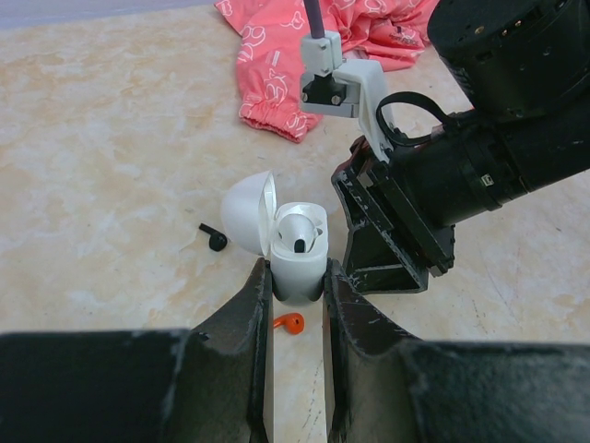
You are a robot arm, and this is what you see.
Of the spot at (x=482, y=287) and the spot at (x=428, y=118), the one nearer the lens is the spot at (x=482, y=287).
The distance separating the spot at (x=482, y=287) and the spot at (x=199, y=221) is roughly 0.278 m.
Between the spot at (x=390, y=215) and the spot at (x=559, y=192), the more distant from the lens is the spot at (x=559, y=192).
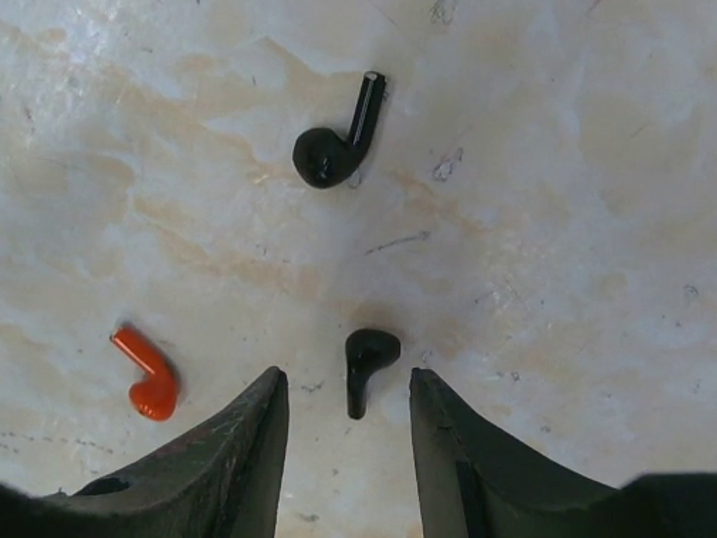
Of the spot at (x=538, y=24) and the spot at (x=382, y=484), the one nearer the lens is the spot at (x=538, y=24).
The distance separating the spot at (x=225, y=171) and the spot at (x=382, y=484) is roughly 0.115 m.
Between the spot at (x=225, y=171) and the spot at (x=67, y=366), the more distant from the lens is the spot at (x=67, y=366).
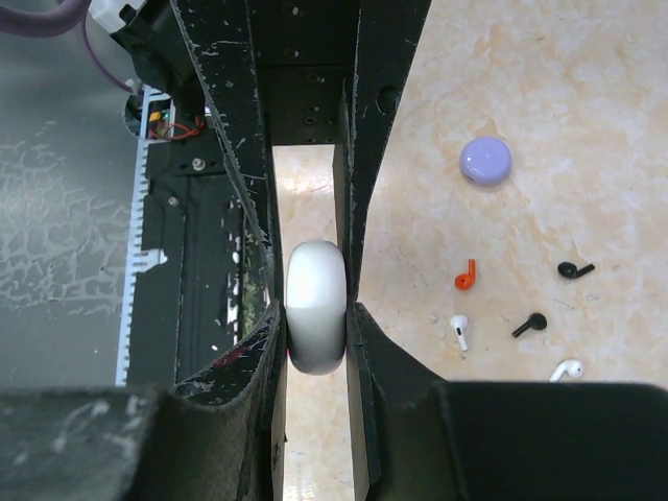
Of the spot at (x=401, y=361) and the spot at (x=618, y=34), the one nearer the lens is the spot at (x=401, y=361).
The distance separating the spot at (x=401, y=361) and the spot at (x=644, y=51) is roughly 0.522 m.
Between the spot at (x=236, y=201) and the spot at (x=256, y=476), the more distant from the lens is the spot at (x=236, y=201).
